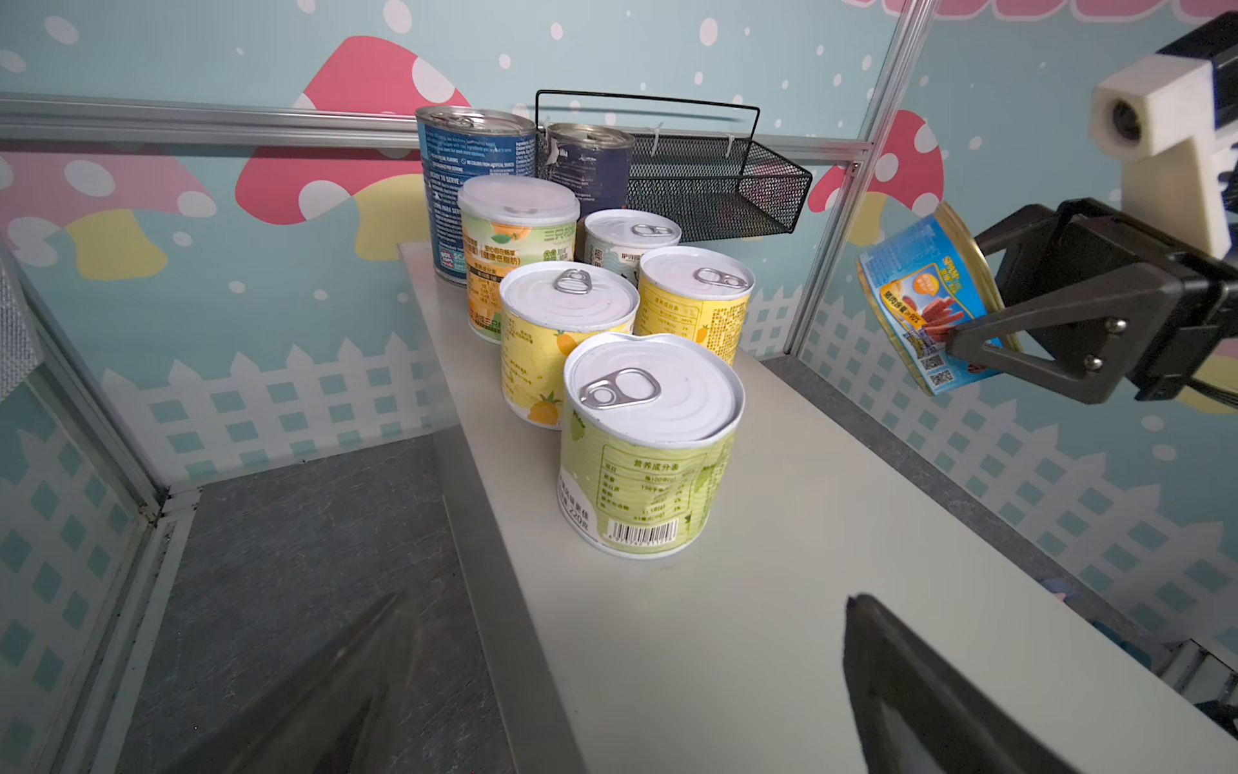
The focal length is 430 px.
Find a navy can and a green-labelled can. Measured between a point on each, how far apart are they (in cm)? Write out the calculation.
Navy can: pixel (590, 151), depth ≈ 34.0 cm
Green-labelled can: pixel (655, 393), depth ≈ 17.2 cm
Gap in the image plane ≈ 17.5 cm
Depth gap = 34.0 − 17.2 = 16.8 cm
Total distance = √(gap in the image plane² + depth gap²) = √(17.5² + 16.8²) = 24.3 cm
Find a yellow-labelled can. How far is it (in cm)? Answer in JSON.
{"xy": [694, 283], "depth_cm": 27.0}
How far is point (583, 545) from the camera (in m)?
0.185
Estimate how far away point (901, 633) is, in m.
0.080
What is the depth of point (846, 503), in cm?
22.3
